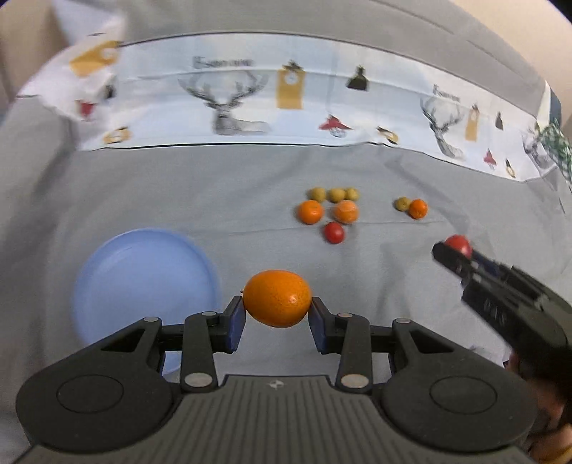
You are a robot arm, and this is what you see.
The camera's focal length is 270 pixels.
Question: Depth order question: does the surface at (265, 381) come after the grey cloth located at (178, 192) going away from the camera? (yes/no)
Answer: No.

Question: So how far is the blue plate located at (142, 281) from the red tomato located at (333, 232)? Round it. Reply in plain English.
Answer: As the crow flies, the blue plate located at (142, 281) to the red tomato located at (333, 232) is 11 inches.

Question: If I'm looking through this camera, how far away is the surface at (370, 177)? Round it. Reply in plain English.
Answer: Measured from the camera, the surface at (370, 177) is 19 inches away.

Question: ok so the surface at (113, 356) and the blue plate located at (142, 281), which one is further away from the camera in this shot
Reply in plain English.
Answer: Of the surface at (113, 356) and the blue plate located at (142, 281), the one sitting further away is the blue plate located at (142, 281).

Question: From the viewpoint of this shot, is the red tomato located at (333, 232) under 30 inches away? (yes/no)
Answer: Yes.

